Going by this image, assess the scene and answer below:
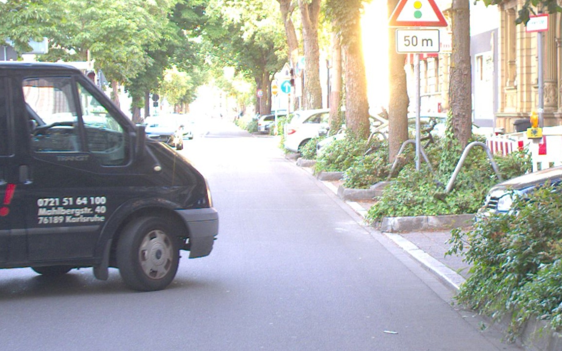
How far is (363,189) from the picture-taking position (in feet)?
94.0

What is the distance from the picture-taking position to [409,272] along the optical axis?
1632 centimetres

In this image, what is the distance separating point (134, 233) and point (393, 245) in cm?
573

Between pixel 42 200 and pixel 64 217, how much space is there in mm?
230

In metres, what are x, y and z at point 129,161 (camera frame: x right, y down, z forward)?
(-1.27, -0.11, 14.03)

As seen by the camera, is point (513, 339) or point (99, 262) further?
point (99, 262)

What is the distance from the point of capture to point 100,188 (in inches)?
543

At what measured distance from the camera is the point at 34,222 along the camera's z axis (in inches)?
533

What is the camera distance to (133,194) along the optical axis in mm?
14034

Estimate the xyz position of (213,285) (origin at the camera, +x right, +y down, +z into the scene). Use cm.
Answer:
(-61, 99, 1517)

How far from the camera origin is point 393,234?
70.0ft

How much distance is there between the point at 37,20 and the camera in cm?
4144

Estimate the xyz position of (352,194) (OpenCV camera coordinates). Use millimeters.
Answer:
(1266, 338, 29725)

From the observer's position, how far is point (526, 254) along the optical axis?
38.8ft

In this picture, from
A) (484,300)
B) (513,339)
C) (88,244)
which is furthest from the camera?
(88,244)

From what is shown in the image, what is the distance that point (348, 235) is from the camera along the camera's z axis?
20.9 m

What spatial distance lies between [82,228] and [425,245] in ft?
22.1

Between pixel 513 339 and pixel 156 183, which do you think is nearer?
pixel 513 339

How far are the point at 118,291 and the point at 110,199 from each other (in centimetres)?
105

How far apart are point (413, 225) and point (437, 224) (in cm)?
30

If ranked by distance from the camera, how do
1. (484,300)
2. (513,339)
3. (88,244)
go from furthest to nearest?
(88,244)
(484,300)
(513,339)

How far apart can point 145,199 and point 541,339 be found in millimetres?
4387
